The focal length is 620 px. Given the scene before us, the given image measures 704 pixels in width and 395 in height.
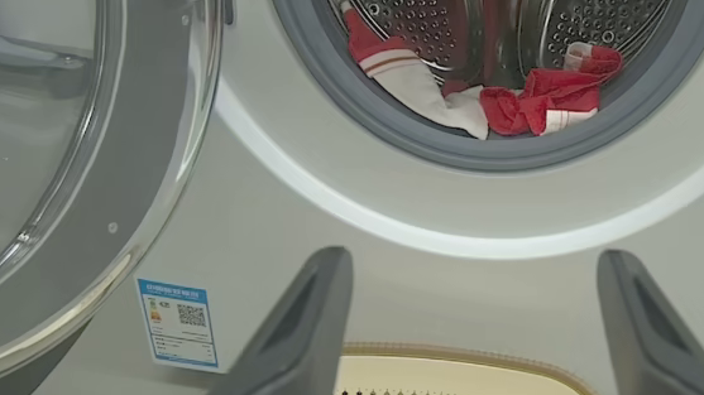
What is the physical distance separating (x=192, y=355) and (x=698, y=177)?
0.509 meters

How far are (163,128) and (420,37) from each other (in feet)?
0.950

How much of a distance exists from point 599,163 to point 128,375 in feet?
1.782

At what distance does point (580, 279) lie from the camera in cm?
50.3

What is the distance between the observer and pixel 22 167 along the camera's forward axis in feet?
1.103

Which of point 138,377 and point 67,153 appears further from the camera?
point 138,377

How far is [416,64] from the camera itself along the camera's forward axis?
1.779 feet

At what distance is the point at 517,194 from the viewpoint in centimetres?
49.9

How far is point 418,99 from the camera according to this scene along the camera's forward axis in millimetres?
531

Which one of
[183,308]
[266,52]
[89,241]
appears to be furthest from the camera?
[183,308]

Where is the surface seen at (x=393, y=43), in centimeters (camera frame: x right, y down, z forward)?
(3.7, -13.3, 54.1)

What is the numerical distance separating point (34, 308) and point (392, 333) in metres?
0.354

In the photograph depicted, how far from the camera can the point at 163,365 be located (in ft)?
2.390

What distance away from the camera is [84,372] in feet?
2.360

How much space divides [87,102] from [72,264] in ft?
0.312

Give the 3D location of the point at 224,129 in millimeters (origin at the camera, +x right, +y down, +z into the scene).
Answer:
(-96, -53, 516)

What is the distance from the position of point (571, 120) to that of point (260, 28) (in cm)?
24.6

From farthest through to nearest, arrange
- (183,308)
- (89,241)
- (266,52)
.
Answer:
(183,308) > (266,52) > (89,241)

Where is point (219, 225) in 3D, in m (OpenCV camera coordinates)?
(-0.110, 0.025, 0.566)

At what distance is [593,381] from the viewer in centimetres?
56.2

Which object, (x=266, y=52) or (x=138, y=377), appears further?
(x=138, y=377)

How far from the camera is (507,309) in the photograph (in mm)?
540

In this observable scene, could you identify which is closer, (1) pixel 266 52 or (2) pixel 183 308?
(1) pixel 266 52
